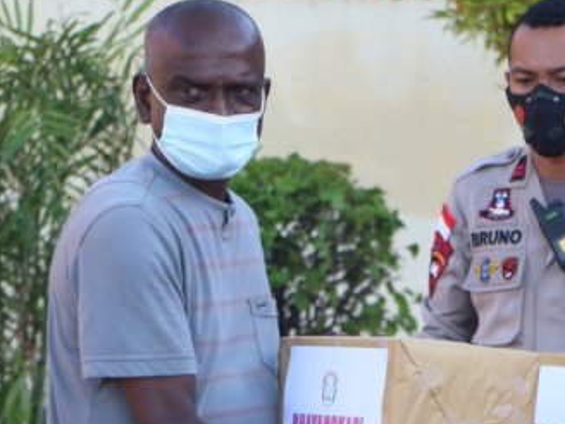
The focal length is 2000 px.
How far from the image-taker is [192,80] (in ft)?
11.4

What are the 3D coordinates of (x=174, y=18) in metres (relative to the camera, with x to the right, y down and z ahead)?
(-0.18, -0.33, 3.46)

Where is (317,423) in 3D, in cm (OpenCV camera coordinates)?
(6, 36, 338)

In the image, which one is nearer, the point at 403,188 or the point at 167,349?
the point at 167,349

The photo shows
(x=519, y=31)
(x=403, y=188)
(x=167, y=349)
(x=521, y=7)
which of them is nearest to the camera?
(x=167, y=349)

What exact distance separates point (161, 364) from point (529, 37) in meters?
1.57

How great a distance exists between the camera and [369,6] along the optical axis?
384 inches

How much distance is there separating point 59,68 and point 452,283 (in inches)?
122

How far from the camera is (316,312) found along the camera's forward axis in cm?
753

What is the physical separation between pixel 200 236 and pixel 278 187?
4.14 meters

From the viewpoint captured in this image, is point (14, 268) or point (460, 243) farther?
point (14, 268)

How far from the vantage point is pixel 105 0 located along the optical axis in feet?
31.3

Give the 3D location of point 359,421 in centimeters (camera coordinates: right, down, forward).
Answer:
(13, 35, 333)

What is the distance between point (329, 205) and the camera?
7.59 m

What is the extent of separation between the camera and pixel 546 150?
4.37 metres

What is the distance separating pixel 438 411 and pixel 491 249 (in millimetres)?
1170

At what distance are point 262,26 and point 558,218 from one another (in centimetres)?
538

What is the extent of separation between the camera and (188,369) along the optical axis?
3.24m

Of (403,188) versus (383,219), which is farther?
(403,188)

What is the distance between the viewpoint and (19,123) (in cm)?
710

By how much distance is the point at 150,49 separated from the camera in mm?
3489

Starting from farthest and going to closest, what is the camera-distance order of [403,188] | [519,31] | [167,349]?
1. [403,188]
2. [519,31]
3. [167,349]

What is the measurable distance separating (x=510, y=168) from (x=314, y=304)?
10.00ft
